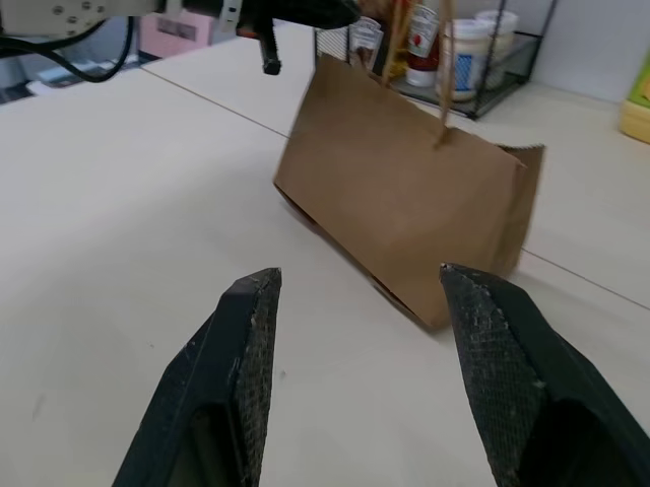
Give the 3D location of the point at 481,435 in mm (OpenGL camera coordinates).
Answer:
(32, -38, -78)

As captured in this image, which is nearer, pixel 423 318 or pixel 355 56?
pixel 423 318

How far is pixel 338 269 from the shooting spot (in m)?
0.336

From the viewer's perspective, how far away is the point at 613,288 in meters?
0.319

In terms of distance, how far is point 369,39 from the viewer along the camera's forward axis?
2.007 ft

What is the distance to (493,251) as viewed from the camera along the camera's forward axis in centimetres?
25.1

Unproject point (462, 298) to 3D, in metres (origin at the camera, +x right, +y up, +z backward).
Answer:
(0.032, -0.013, -0.090)

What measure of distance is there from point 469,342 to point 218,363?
0.053 meters

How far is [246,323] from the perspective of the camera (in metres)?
0.071

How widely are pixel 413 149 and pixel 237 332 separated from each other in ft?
0.800

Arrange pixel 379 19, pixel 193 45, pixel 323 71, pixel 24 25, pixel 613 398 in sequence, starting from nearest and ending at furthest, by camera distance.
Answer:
pixel 613 398 → pixel 24 25 → pixel 323 71 → pixel 379 19 → pixel 193 45

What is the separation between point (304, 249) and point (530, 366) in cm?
29.7

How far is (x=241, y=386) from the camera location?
0.062 m

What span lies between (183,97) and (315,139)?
35.7 centimetres

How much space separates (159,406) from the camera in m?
0.061

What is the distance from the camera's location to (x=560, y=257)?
0.345 m

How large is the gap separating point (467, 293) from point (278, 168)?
323mm

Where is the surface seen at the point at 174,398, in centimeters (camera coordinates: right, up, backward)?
(-2.3, -2.4, -6.1)

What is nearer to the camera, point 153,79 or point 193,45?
point 153,79

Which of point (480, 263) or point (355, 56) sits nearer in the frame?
point (480, 263)

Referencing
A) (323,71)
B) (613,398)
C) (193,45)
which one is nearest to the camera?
(613,398)

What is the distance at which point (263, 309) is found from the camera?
0.081m
